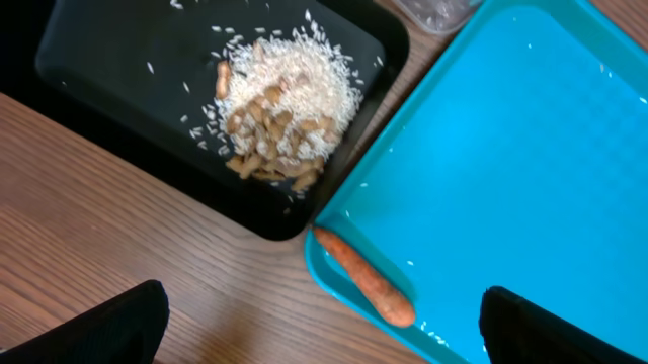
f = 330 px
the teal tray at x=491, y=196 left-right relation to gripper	right
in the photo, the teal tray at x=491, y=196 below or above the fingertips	above
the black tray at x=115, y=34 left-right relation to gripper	left
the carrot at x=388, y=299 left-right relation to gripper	right
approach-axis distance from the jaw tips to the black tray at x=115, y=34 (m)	0.215
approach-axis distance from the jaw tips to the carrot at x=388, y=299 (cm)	13.5
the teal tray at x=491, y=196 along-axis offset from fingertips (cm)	17.9
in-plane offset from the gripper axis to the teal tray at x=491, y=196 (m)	0.145 right, 0.064 down
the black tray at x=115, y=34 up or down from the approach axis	up
